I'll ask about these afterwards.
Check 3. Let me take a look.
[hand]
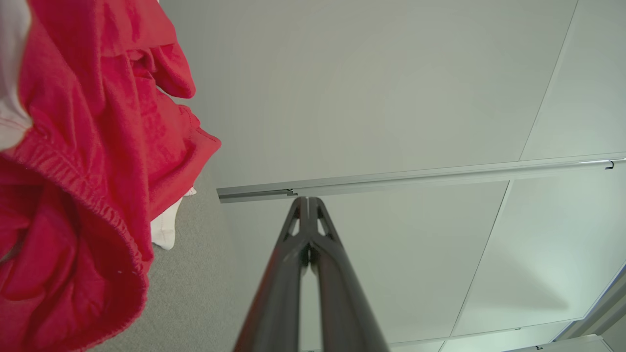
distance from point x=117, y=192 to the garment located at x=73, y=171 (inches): 1.2
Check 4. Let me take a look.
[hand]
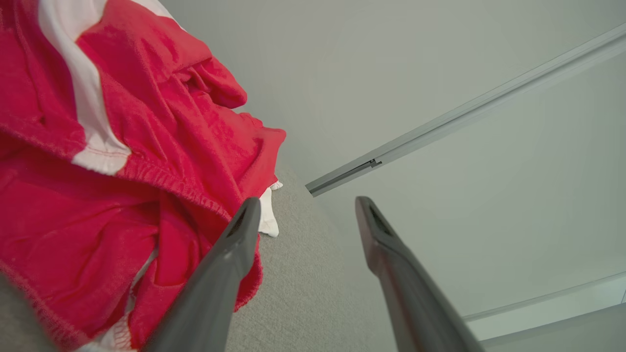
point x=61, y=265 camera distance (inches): 4.3
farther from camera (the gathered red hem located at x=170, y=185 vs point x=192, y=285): gathered red hem located at x=170, y=185
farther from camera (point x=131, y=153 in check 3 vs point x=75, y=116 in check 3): point x=131, y=153 in check 3
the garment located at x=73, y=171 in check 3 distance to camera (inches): 4.6
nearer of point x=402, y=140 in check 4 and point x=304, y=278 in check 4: point x=304, y=278 in check 4
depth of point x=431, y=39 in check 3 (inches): 16.2
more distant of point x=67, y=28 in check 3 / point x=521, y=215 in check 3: point x=521, y=215 in check 3
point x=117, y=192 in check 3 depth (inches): 5.7
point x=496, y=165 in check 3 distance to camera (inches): 21.2
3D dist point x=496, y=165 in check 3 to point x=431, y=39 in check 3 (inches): 13.0
